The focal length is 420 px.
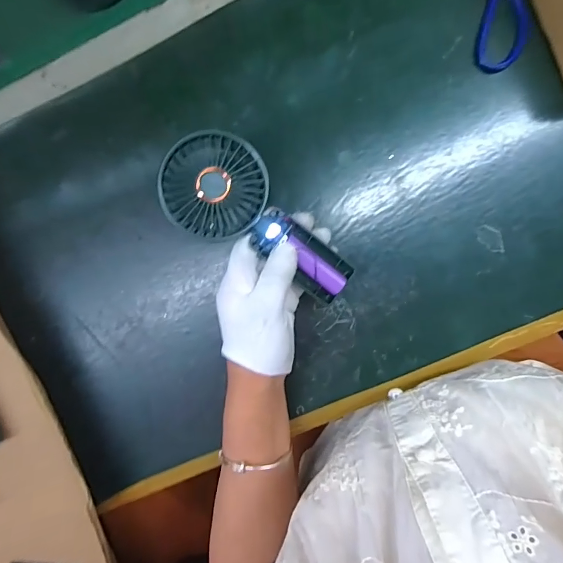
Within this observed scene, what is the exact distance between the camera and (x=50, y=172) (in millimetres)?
420

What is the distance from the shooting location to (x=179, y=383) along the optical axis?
43.4 centimetres

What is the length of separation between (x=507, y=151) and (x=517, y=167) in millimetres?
17

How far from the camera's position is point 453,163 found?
38.2 centimetres

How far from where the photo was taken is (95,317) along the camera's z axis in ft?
1.394

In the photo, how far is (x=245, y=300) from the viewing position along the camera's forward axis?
0.346 meters

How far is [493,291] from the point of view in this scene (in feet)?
1.278

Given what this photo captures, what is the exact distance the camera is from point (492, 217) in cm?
38.2

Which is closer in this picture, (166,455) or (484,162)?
(484,162)

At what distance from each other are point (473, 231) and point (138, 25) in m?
0.377

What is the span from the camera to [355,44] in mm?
385

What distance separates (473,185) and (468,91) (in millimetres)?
85

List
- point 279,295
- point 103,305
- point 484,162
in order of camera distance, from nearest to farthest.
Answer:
point 279,295 → point 484,162 → point 103,305

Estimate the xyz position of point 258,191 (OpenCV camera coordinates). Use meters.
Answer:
(-0.019, -0.075, 0.345)

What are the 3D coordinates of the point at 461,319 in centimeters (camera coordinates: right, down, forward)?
(17.2, 3.6, 39.7)

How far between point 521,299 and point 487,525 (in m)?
0.239

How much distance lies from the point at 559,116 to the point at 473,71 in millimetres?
86

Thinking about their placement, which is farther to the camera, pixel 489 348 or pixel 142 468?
pixel 142 468

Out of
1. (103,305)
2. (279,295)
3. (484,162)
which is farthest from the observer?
(103,305)

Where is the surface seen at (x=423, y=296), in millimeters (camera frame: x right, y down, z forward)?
(136, 14, 397)

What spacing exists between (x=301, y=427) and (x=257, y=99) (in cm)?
32.4

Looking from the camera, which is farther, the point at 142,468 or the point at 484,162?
the point at 142,468

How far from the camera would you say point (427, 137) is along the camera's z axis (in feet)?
1.258
